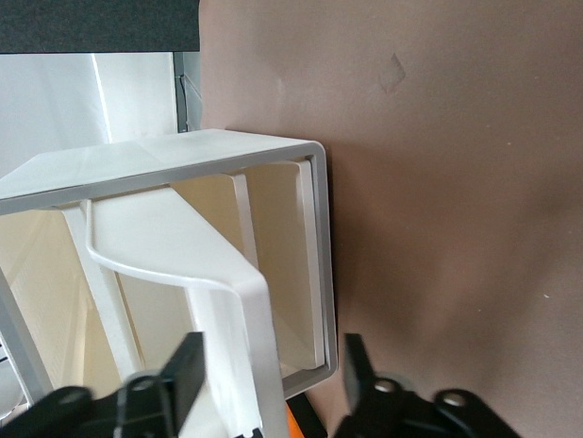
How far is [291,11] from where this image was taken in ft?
1.235

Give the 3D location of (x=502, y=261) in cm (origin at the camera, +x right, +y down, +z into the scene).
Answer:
(12.6, 2.5, 21.6)

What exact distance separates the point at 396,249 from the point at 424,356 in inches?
3.56

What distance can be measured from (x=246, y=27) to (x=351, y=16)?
0.233 metres

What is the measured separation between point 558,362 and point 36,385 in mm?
358

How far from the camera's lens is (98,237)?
0.209m

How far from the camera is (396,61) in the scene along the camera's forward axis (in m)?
0.261

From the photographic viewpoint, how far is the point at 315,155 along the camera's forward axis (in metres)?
0.349

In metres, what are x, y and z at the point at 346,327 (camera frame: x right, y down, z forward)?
(0.062, 0.120, 0.404)

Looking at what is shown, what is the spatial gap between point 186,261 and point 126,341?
20.5 cm

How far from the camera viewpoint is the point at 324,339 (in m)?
0.425

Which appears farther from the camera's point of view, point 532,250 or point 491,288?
point 491,288

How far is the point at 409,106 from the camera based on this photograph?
0.847ft

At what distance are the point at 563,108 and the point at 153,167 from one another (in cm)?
28.0

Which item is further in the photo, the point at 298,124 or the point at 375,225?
the point at 298,124

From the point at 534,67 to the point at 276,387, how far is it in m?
0.202

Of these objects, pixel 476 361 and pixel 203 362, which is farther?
pixel 476 361

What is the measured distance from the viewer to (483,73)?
0.204 meters

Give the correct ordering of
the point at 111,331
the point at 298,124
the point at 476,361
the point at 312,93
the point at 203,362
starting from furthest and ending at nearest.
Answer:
the point at 298,124
the point at 312,93
the point at 111,331
the point at 476,361
the point at 203,362

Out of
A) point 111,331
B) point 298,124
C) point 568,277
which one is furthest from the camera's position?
point 298,124

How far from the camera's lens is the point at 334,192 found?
0.371 meters

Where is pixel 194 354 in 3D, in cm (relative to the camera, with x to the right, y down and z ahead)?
(-3.8, 5.3, 14.1)

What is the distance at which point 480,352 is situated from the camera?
9.56 inches
